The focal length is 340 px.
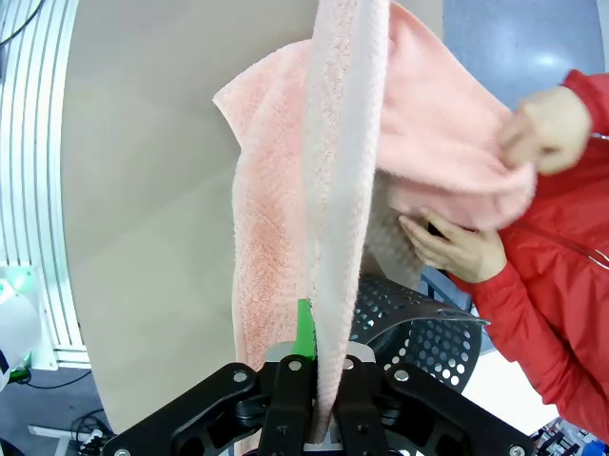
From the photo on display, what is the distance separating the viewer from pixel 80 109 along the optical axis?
1.255 feet

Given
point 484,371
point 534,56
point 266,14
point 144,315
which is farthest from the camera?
point 534,56

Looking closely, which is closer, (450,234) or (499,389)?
(450,234)

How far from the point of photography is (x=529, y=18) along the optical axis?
1.544 meters

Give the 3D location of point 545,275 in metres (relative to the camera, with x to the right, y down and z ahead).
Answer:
(0.357, 0.060, 0.422)

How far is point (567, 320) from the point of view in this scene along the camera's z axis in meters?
0.385

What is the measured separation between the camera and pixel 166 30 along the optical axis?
0.391 meters

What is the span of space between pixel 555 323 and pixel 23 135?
0.965 meters

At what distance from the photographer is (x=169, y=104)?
16.58 inches

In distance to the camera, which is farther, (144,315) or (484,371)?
(484,371)

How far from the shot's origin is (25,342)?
49.2 cm

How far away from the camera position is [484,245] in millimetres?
427

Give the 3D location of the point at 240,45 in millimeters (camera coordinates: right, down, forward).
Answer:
(-91, -266, 427)

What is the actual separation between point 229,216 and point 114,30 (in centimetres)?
32.4

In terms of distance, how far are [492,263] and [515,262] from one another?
85 mm

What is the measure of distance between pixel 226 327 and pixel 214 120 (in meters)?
0.316

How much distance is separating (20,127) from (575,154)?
88.2cm

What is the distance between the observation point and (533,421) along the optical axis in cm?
102.5

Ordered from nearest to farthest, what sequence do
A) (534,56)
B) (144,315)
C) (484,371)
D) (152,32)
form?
(152,32) < (144,315) < (484,371) < (534,56)

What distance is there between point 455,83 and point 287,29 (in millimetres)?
259

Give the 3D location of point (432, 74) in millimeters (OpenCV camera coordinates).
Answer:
(188, -237, 447)

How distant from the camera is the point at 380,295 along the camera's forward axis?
45.7 cm

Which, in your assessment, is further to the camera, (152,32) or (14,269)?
(14,269)
